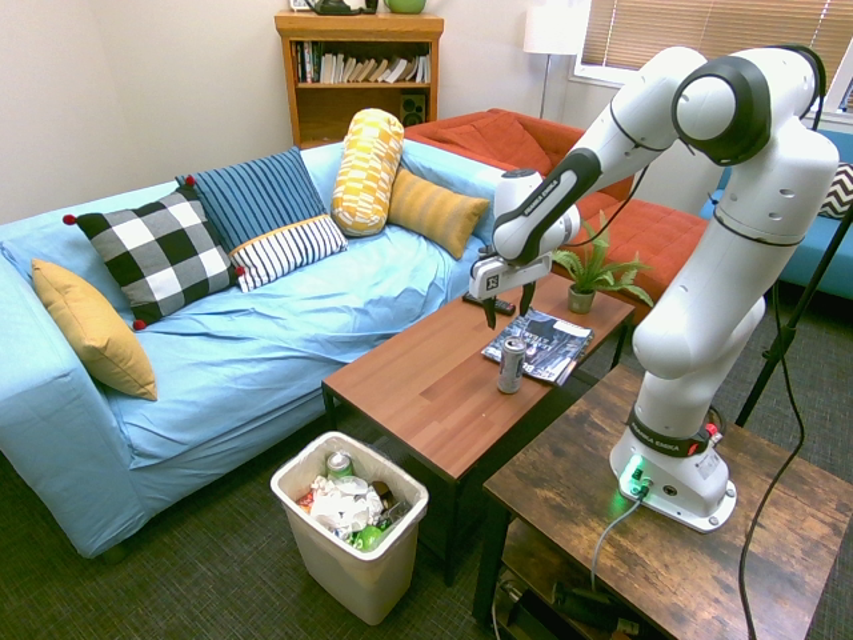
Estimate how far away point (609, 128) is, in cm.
76.8
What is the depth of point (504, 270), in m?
1.09
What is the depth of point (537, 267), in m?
1.14
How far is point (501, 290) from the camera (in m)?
1.12
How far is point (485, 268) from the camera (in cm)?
106.9
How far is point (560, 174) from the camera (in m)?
0.82
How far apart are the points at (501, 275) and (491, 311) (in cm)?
8.9
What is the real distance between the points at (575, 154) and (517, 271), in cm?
35.8
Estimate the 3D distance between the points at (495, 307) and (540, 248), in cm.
24.8
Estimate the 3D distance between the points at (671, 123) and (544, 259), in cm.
45.1
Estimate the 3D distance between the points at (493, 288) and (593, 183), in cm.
35.5
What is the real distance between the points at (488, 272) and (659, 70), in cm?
47.9
